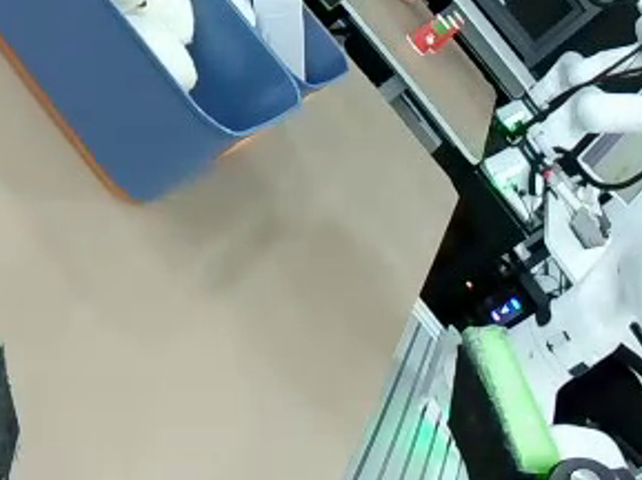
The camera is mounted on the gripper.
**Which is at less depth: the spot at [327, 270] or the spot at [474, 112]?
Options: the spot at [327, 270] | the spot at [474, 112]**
the spot at [327, 270]

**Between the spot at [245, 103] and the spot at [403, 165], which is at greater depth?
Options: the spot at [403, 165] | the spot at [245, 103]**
the spot at [403, 165]

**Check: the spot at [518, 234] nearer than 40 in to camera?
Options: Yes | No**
No

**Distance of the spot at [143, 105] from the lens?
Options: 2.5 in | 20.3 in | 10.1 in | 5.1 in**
20.3 in

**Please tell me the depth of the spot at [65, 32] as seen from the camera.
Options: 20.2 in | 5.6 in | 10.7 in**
20.2 in

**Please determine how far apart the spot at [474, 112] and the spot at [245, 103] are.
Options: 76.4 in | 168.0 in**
76.4 in

